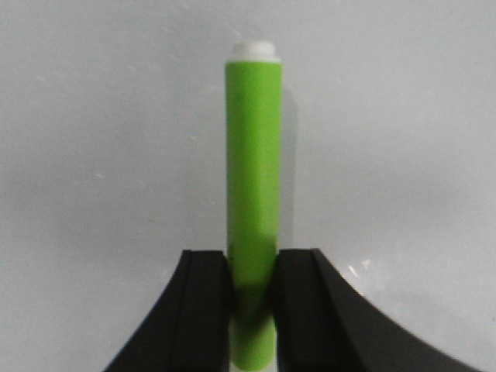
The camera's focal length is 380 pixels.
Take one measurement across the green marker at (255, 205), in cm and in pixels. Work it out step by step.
Physical size: about 1.3 cm
Endpoints: (228, 205), (277, 205)
Size in pixels = 277 - 228 = 49 px
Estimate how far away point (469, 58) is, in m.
0.118
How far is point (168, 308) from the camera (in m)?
0.084
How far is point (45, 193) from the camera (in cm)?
13.2
